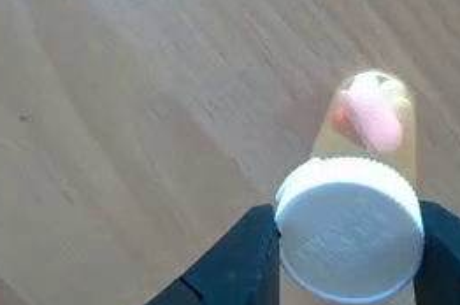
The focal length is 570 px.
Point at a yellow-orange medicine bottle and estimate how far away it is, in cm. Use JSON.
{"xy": [364, 172], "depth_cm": 9.2}
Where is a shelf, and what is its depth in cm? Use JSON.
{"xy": [162, 7], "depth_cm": 15.0}
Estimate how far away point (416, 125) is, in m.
0.155
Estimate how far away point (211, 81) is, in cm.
15.5
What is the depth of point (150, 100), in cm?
15.6
